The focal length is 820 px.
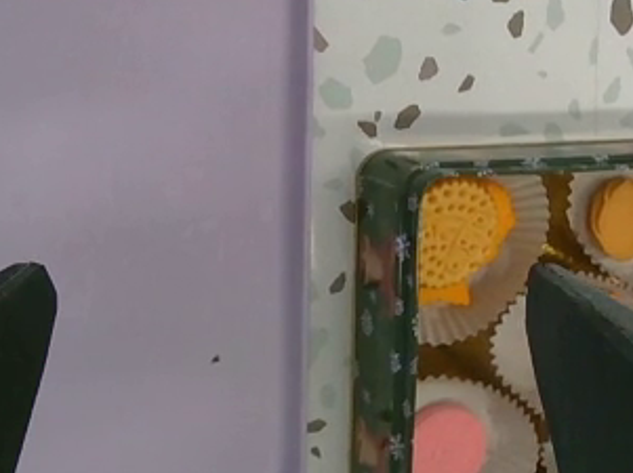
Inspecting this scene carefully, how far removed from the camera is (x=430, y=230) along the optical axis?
0.326m

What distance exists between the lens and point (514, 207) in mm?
360

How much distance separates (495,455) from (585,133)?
0.158 m

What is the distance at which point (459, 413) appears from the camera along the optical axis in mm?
381

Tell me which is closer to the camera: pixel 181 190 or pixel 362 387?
pixel 181 190

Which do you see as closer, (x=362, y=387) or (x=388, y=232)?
(x=388, y=232)

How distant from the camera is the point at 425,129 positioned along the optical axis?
35.7cm

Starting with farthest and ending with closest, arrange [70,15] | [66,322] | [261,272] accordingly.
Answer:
1. [261,272]
2. [66,322]
3. [70,15]

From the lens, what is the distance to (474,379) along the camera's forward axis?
1.199 ft

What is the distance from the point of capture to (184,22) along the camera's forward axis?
306 millimetres

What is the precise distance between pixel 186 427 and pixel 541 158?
182 mm

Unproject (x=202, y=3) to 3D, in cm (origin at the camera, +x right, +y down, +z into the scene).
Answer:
(-4.3, -8.9, 30.6)

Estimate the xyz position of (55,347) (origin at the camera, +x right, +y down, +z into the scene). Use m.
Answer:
(-0.099, 0.041, 0.319)

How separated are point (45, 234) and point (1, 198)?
2.1 centimetres

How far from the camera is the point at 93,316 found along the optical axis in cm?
32.1

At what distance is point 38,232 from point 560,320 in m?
0.226

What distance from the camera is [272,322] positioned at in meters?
0.349

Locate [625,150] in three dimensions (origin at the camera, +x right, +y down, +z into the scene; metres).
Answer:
(0.137, -0.039, 0.359)

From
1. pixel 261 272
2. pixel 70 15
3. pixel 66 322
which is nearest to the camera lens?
pixel 70 15

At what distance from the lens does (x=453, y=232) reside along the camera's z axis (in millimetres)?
331

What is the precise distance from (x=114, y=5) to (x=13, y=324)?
0.193 m

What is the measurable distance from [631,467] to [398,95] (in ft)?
0.860
